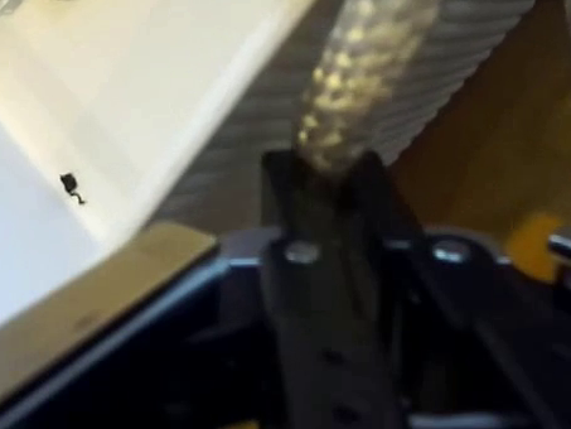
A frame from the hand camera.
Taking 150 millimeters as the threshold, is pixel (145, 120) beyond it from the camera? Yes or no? Yes
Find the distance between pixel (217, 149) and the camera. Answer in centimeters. Approximately 16.7 centimeters
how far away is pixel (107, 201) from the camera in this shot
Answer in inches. Approximately 14.6 inches
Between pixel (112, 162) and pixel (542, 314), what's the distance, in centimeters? Approximately 27.4 centimeters
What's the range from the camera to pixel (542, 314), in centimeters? Approximately 11.3 centimeters
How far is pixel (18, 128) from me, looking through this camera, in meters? Approximately 0.380 meters
